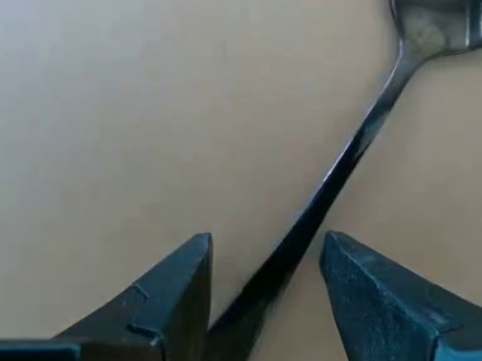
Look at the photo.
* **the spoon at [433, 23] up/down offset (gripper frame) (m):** up by 0.058
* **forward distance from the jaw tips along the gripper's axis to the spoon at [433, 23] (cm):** 2.8
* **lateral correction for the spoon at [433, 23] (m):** right by 0.043
